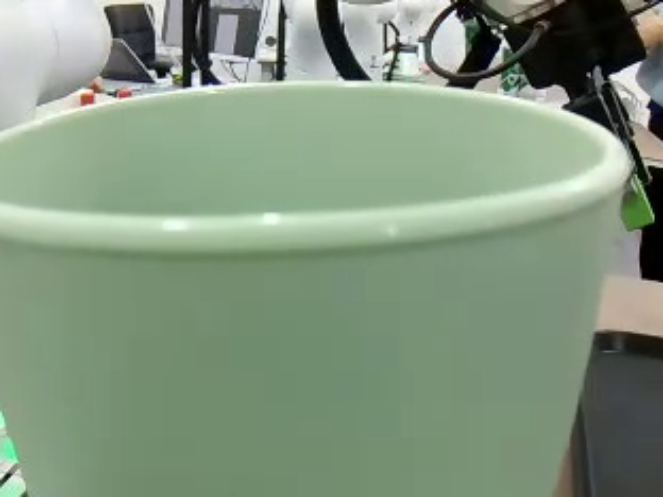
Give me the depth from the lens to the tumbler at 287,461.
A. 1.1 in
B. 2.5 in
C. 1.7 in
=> B. 2.5 in
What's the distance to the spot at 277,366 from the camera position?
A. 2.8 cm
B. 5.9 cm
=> B. 5.9 cm
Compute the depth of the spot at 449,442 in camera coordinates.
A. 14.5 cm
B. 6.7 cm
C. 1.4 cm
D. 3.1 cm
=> B. 6.7 cm
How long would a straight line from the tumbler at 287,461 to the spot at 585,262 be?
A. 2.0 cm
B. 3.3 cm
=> B. 3.3 cm
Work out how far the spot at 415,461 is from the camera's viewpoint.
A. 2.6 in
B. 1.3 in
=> A. 2.6 in
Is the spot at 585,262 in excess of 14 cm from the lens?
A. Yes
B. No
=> B. No
